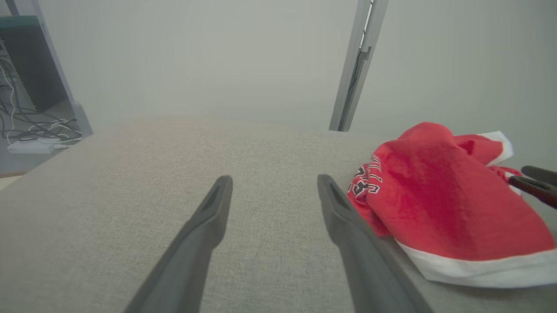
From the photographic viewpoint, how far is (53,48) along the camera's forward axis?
2.086ft

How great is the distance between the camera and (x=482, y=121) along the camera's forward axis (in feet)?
2.07

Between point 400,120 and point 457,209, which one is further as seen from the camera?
point 400,120

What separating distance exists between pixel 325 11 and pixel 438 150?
20.39 inches

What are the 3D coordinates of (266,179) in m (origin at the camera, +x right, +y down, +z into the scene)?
(-0.014, 0.016, 0.263)

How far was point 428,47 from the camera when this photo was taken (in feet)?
1.80

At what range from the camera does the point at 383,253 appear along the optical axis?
64 mm

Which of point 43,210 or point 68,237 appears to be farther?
point 43,210

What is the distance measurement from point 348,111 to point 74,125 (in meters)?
1.32

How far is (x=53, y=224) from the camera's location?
0.637 ft

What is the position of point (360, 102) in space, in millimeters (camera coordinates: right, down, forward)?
(254, -196, 654)

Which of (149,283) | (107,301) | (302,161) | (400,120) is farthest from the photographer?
(400,120)

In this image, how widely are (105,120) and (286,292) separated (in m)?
0.94

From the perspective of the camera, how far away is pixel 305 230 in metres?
0.21

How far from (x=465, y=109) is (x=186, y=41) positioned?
845mm

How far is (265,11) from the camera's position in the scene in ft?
1.77

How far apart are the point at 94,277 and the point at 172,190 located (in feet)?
0.34

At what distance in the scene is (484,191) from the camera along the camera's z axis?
0.16 metres

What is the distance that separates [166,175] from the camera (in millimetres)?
258

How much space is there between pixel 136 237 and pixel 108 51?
0.72m

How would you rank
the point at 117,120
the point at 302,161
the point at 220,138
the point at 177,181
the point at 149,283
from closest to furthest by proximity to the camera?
the point at 149,283, the point at 177,181, the point at 302,161, the point at 220,138, the point at 117,120

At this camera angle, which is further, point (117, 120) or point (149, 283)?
point (117, 120)

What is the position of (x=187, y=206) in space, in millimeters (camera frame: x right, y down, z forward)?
(-94, 42, 220)
